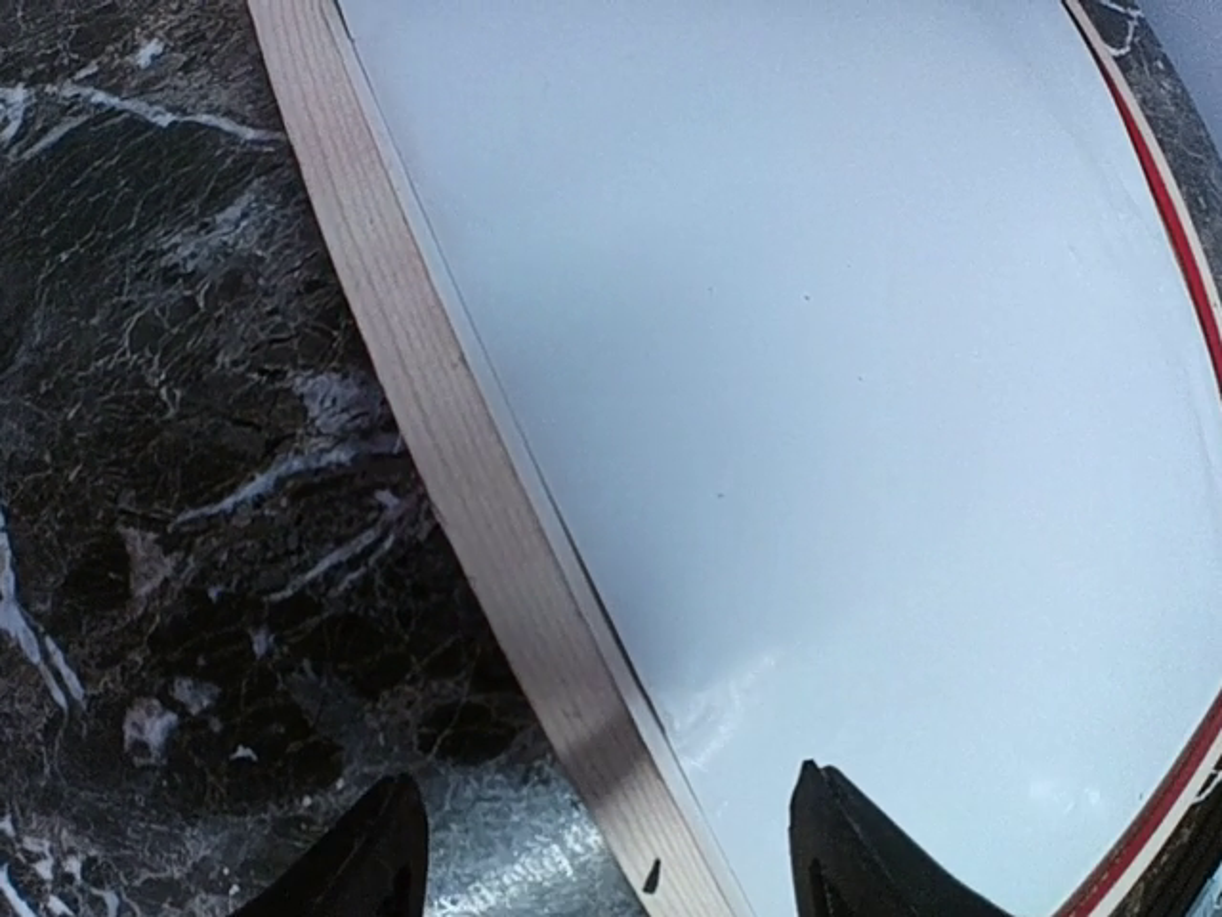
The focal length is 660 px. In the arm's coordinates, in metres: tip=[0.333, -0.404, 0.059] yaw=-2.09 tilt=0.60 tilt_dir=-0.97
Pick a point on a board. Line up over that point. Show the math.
Board: at (680, 730)
Spot straight below the gripper: (577, 765)
Gap right in the image ≈ 0.028 m
Gap up in the image ≈ -0.001 m
Image right, in the arm's axes = (cos(yaw), sin(yaw)) = (cos(-2.09), sin(-2.09)) = (-0.496, -0.868)
Image up, in the arm's axes = (-sin(yaw), cos(yaw)) = (0.868, -0.496)
Move = gap right × image right + gap up × image up = 0.028 × (-0.496, -0.868) + (-0.001) × (0.868, -0.496) = (-0.015, -0.024) m
New position = tip + move = (0.333, -0.404) + (-0.015, -0.024) = (0.318, -0.428) m
Distance to move = √((-0.015)² + (-0.024)²) = 0.028 m
Lined up to begin with (within 0.02 m)? 0.028 ≥ 0.02, so no
